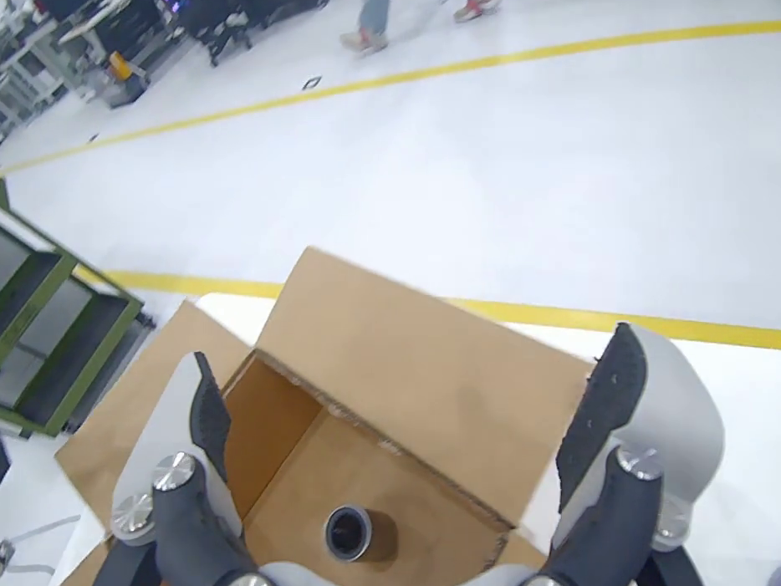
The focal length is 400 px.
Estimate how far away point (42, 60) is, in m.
3.424
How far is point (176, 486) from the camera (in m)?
0.074
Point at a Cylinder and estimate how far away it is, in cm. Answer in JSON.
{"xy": [359, 533], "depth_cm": 39.7}
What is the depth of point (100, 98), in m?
3.571
